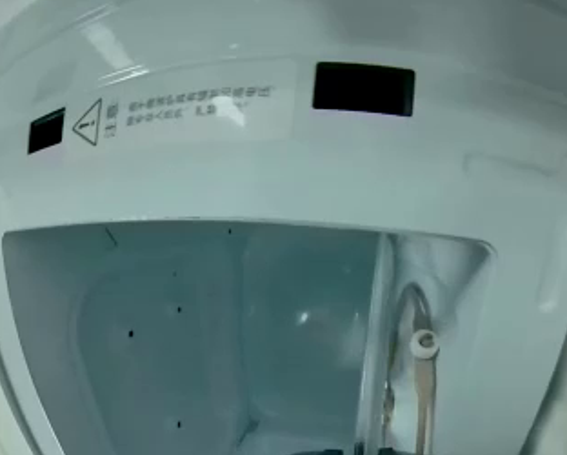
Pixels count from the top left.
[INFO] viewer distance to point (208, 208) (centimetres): 7
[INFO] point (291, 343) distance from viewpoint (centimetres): 31
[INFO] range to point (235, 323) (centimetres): 32
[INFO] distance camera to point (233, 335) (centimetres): 32
